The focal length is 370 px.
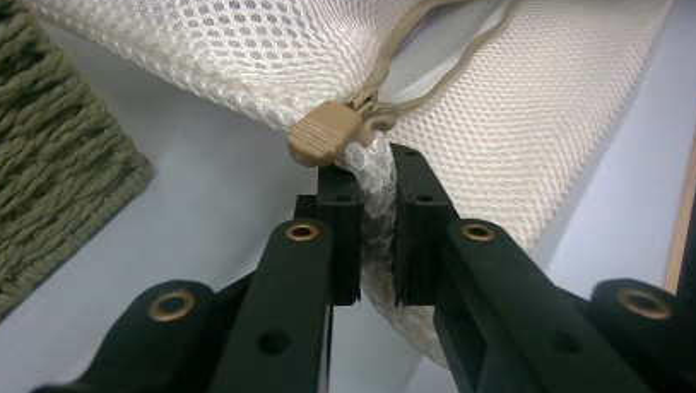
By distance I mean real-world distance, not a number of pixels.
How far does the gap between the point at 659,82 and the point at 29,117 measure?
0.907ft

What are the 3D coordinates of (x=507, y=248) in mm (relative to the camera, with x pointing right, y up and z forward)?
(27, -9, 64)

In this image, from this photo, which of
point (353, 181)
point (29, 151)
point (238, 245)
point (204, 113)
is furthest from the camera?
point (204, 113)

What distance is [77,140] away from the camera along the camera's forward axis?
11.6 cm

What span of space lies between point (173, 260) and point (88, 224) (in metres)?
0.032

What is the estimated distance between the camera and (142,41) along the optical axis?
8.9cm

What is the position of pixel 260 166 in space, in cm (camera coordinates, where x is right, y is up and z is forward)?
(-3.7, 1.3, 15.8)

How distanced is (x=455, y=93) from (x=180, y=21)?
113mm

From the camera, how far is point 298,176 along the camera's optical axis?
0.157m

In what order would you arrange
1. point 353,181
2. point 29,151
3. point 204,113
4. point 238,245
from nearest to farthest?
point 353,181 < point 29,151 < point 238,245 < point 204,113

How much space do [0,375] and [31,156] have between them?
0.070 m

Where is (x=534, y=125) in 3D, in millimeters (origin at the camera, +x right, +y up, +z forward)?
(76, 29, 150)

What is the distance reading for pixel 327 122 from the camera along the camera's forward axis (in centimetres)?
7.9

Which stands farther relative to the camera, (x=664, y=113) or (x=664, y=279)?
(x=664, y=113)

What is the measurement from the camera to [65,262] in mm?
133

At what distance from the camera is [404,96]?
0.163 m

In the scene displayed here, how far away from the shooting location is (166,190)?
0.492 ft

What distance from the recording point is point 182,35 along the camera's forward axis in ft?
0.295

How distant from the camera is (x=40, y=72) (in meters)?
0.096

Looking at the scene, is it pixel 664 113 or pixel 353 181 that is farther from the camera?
pixel 664 113

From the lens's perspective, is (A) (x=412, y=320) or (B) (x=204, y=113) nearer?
(A) (x=412, y=320)

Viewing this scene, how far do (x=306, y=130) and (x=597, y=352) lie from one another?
60 millimetres
